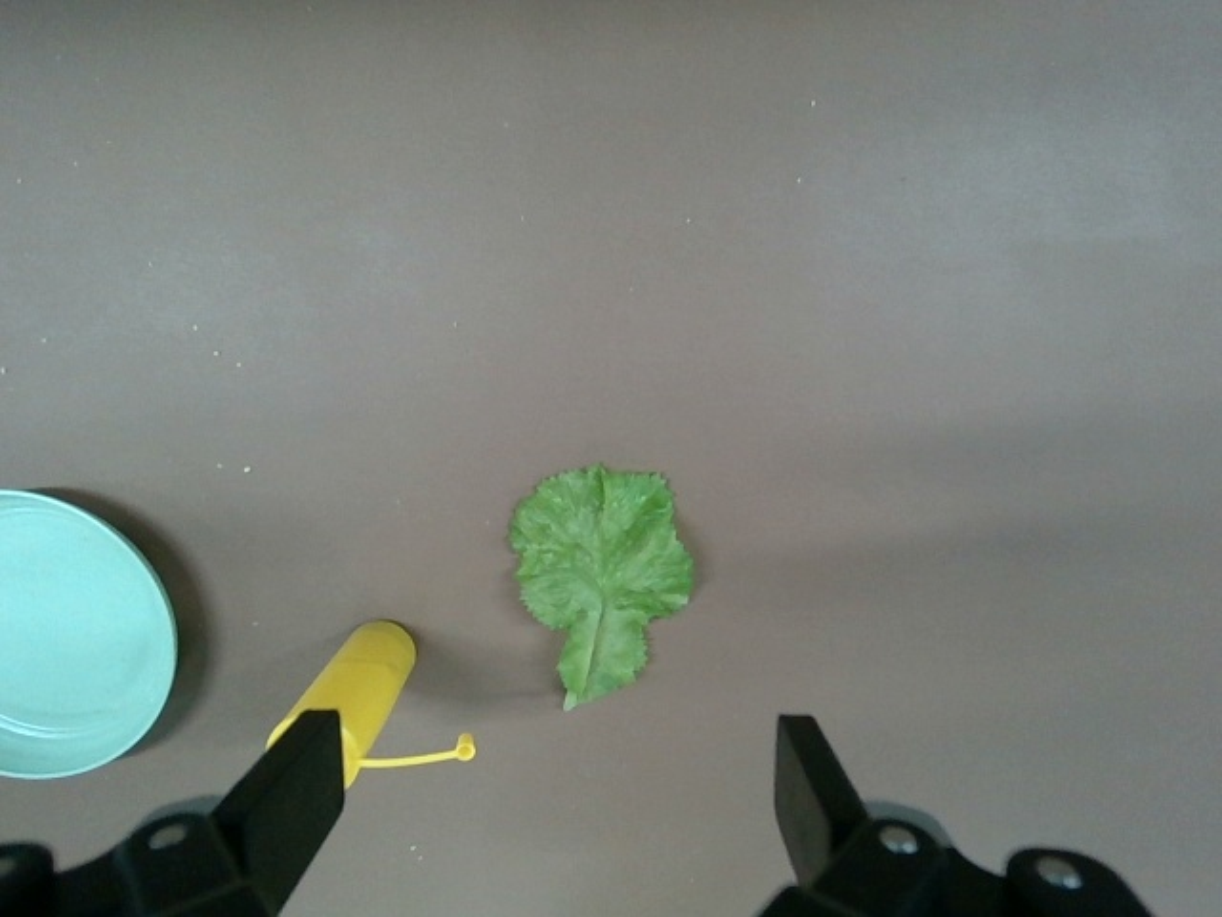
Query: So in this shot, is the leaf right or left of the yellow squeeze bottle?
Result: right
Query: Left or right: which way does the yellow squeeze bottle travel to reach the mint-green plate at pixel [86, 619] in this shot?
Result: left
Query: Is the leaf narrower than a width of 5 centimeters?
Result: no
